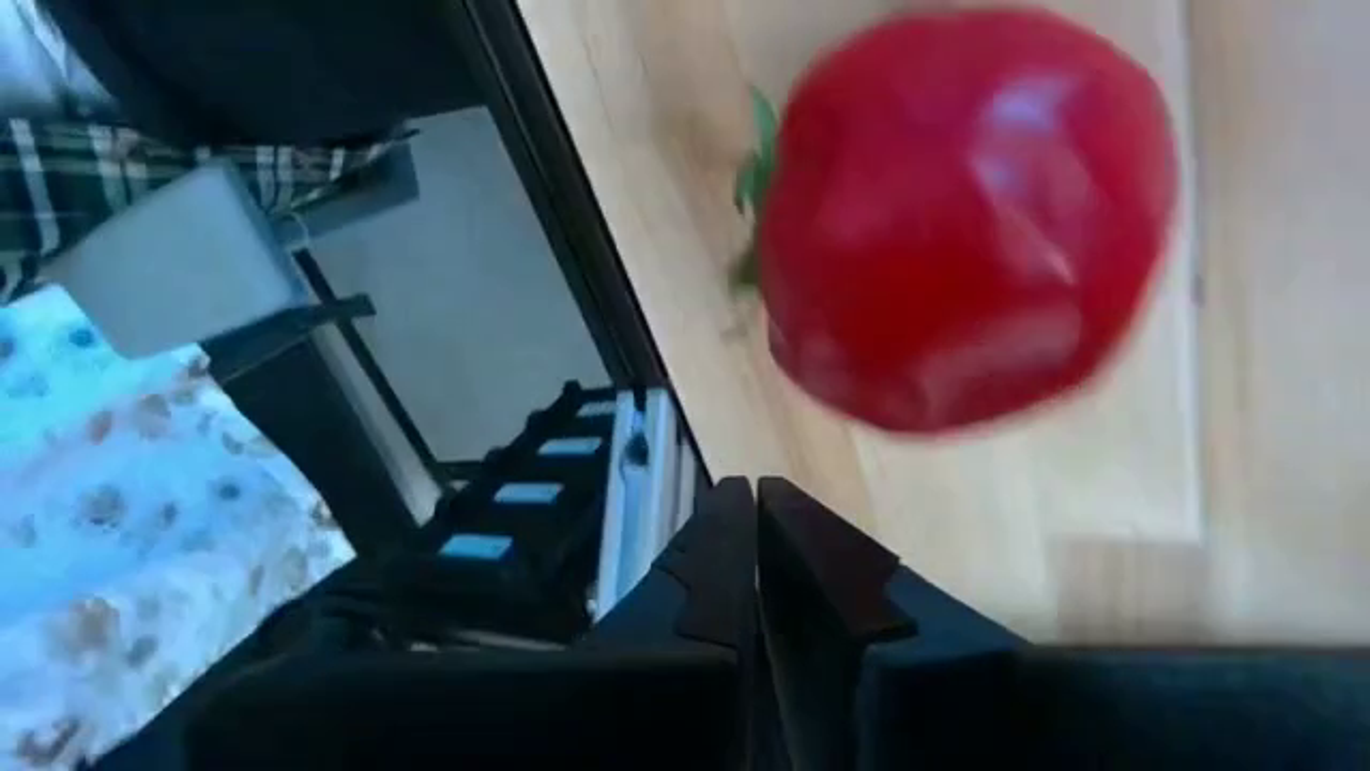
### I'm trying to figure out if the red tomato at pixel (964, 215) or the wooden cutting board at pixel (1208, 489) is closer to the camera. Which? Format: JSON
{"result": "red tomato"}

